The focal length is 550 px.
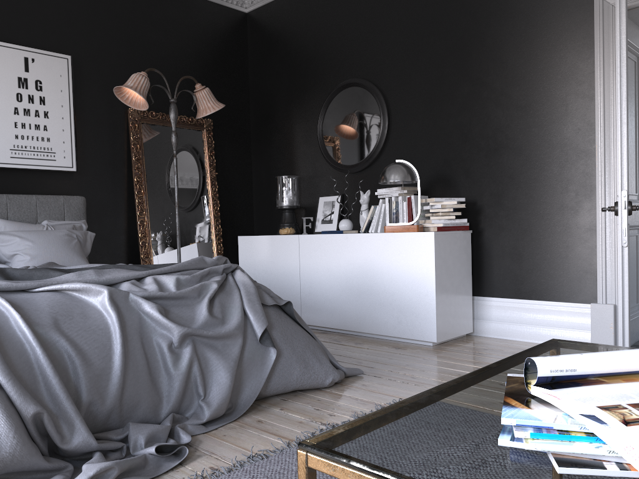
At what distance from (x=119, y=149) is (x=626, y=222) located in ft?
14.7

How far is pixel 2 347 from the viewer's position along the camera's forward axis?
7.22 feet

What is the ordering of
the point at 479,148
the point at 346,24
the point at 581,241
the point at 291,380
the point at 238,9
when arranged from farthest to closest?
the point at 238,9 → the point at 346,24 → the point at 479,148 → the point at 581,241 → the point at 291,380

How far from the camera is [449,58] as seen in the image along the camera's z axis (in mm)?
4726

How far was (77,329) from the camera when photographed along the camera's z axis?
2.45 meters

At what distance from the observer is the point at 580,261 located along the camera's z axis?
4.06m

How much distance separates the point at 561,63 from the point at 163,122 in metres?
3.77

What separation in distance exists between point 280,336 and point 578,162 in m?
2.56

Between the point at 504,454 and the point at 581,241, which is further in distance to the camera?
the point at 581,241

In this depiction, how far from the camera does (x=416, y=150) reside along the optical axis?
16.4 ft

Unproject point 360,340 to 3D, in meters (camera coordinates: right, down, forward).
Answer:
(0.34, 0.74, 4.58)

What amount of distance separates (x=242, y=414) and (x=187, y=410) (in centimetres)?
28

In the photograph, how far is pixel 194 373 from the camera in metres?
2.69

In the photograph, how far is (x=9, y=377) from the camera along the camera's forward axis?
81.4 inches

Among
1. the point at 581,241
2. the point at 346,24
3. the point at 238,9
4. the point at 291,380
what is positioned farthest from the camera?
the point at 238,9

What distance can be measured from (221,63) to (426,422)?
598cm

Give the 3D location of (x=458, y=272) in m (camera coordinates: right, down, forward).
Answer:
(1.11, 0.18, 4.41)

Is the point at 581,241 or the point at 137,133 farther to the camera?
the point at 137,133

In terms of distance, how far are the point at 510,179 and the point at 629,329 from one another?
5.66 feet

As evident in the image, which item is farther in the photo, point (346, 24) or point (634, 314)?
point (346, 24)

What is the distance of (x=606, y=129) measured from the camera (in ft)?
12.7

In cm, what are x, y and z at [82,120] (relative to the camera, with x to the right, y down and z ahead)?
(-222, -122, 518)

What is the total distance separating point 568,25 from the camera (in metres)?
4.04
